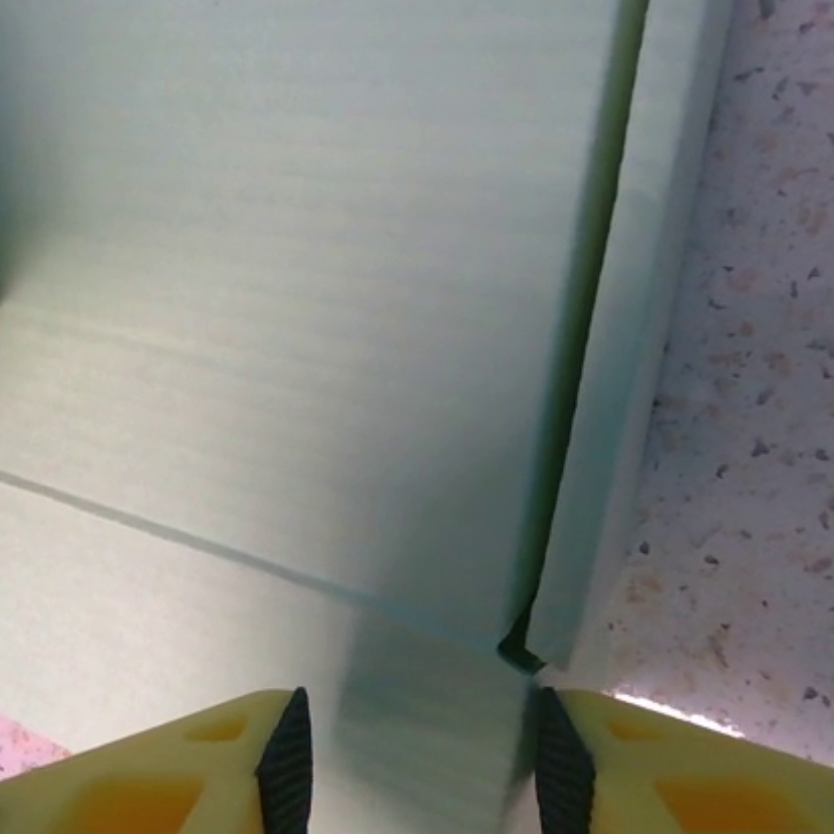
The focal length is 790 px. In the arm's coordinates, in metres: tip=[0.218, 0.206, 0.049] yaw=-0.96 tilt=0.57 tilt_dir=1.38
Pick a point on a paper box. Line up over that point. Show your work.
Paper box: at (293, 412)
Where the gripper would land: (430, 722)
Gap right in the image: about -0.018 m
Gap up in the image: about 0.037 m
Image right, in the arm's axes = (cos(yaw), sin(yaw)) = (cos(-0.96), sin(-0.96)) = (0.574, -0.819)
Image up, in the arm's axes = (-sin(yaw), cos(yaw)) = (0.819, 0.574)
Move = gap right * image right + gap up * image up = -0.018 * (0.574, -0.819) + 0.037 * (0.819, 0.574) = (0.020, 0.036) m
Target = tip + move = (0.218, 0.206) + (0.020, 0.036) = (0.238, 0.242) m
Distance to move = sqrt(0.020^2 + 0.036^2) = 0.041 m
Lined up already (within 0.02 m)? 0.041 >= 0.02, so no
